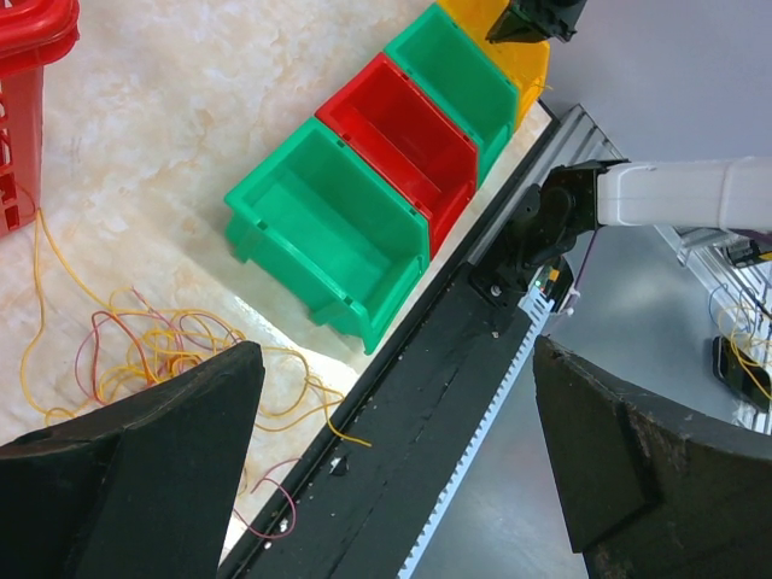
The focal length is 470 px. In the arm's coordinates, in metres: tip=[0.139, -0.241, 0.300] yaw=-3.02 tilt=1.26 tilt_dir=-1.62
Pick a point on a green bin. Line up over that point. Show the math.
Green bin: pixel (322, 223)
Where the gripper would land: (234, 418)
Offset right in the image ≈ 0.063 m
Offset up in the image ≈ 0.193 m
Image right, in the arm's axes = (cos(yaw), sin(yaw)) = (cos(-3.02), sin(-3.02)) = (-0.993, -0.121)
Image up, in the arm's axes = (-sin(yaw), cos(yaw)) = (0.121, -0.993)
Move = offset right × image right + offset up × image up = 0.063 × (-0.993, -0.121) + 0.193 × (0.121, -0.993) = (-0.039, -0.199) m
Target = tip + move = (0.139, -0.241) + (-0.039, -0.199) = (0.100, -0.440) m
Length of the move = √((-0.039)² + (-0.199)²) = 0.203 m
Lined up before moving (within 0.02 m)? 0.203 ≥ 0.02, so no
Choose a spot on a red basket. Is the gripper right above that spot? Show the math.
Red basket: pixel (379, 113)
Where the gripper would land: (234, 418)
Offset right in the image ≈ 0.113 m
Offset up in the image ≈ 0.333 m
Image right, in the arm's axes = (cos(yaw), sin(yaw)) = (cos(-3.02), sin(-3.02)) = (-0.993, -0.121)
Image up, in the arm's axes = (-sin(yaw), cos(yaw)) = (0.121, -0.993)
Move = offset right × image right + offset up × image up = 0.113 × (-0.993, -0.121) + 0.333 × (0.121, -0.993) = (-0.072, -0.344) m
Target = tip + move = (0.139, -0.241) + (-0.072, -0.344) = (0.067, -0.585) m
Length of the move = √((-0.072)² + (-0.344)²) = 0.351 m
Lined up (within 0.02 m)? 0.351 ≥ 0.02, so no
